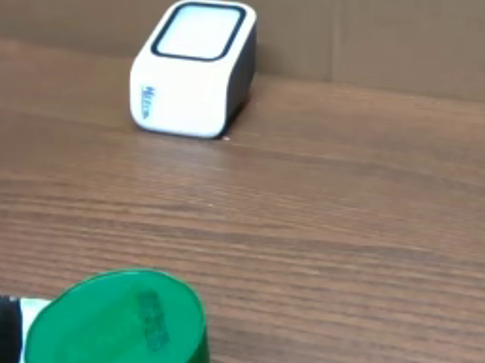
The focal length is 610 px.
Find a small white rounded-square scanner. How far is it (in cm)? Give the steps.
Position in the image: (195, 63)
Edges: (136, 59), (254, 74)
Size in the image = sqrt((254 - 136)^2 + (74 - 59)^2) = 119 px
Real size: about 10.8 cm
Distance = focal length * real size / size in the image = 610 * 10.8 / 119 = 55.4 cm
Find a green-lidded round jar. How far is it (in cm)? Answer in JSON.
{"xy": [116, 343], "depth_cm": 22.3}
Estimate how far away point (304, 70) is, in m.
0.656
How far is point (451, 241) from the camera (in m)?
0.414
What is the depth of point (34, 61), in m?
0.691
